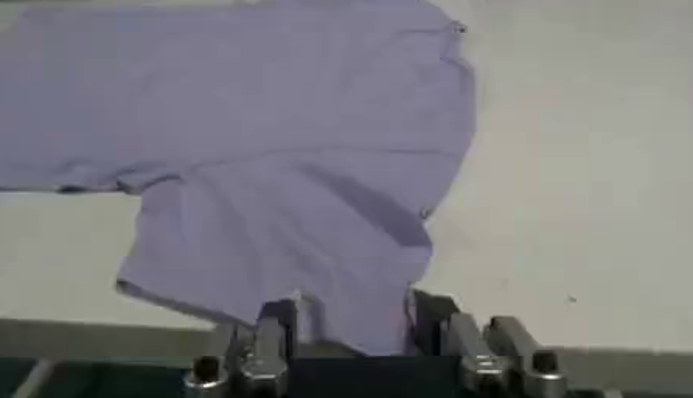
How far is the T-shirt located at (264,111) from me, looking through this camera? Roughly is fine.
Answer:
about 41 centimetres
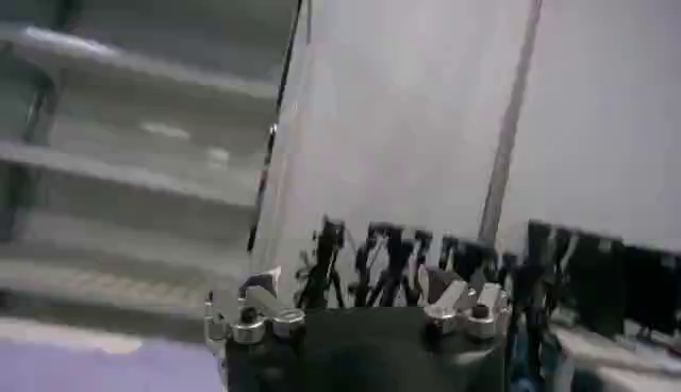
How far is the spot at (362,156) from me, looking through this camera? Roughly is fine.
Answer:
about 169 centimetres
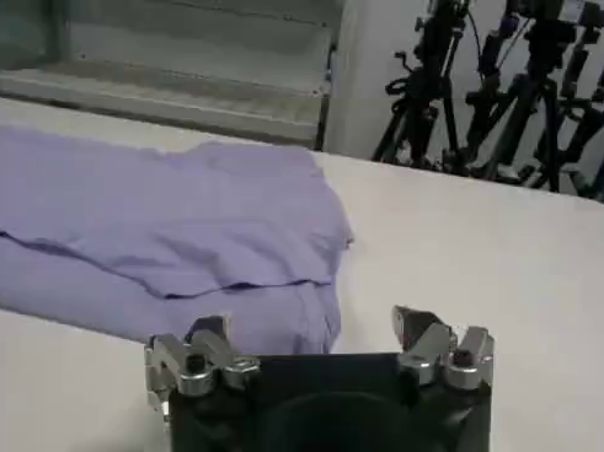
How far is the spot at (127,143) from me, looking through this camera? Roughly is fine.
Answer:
about 57 centimetres
